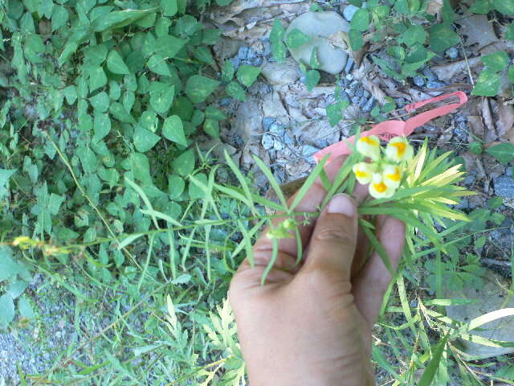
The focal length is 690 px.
The physical width of the gray stone @ 320,39 comes out to 2.6 inches.
The Euclidean distance from the pink plastic object @ 396,125 to the gray stone @ 320,39 measures 5.0 inches.
